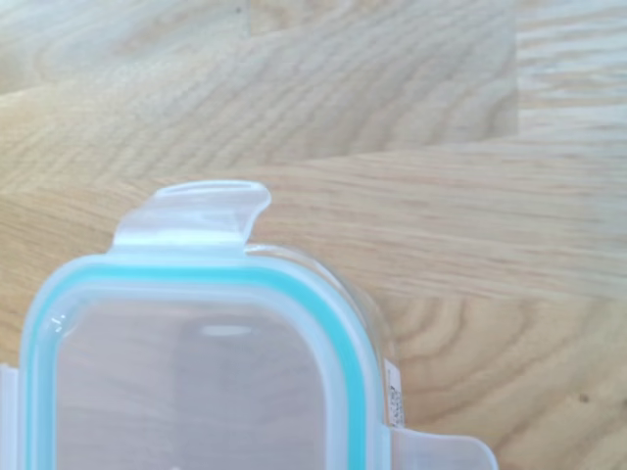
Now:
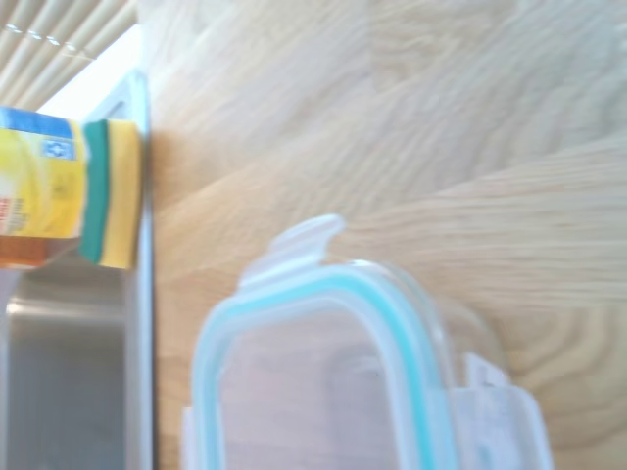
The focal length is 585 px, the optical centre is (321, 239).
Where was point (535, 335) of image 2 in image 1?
[390, 318]
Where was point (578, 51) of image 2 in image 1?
[473, 49]
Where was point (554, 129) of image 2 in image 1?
[438, 122]
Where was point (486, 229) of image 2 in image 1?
[355, 208]
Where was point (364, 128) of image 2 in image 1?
[229, 72]
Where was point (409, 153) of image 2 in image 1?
[281, 112]
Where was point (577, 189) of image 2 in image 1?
[451, 185]
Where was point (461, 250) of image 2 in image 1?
[326, 225]
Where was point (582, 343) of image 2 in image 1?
[434, 331]
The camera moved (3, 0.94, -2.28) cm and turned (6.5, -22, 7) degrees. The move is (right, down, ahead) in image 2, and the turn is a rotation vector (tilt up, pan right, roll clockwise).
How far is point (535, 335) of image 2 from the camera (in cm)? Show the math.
In image 1: (390, 318)
Lens distortion: small
Corrected for the turn = (390, 318) rotated by (-6.5, 22, -7) degrees = (662, 378)
Disparity in x = 662 − 535 = 127 px
Pixels from centre = 662 − 321 = 341 px
Depth = (focal length × move right − pixels from centre × move ahead) ÷ disparity = (585 × 3 − 341 × (-2.28)) ÷ 127 = (1755 − (-777.48)) ÷ 127 = 2532.48 ÷ 127 = 19.9 cm
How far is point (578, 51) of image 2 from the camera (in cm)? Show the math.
In image 1: (473, 49)
Lens distortion: small
Corrected for the turn = (473, 49) rotated by (-6.5, 22, -7) degrees = (716, 57)
Disparity in x = 716 − 578 = 138 px
Pixels from centre = 716 − 321 = 395 px
Depth = (focal length × move right − pixels from centre × move ahead) ÷ disparity = (585 × 3 − 395 × (-2.28)) ÷ 138 = (1755 − (-900.6)) ÷ 138 = 2655.6 ÷ 138 = 19.2 cm
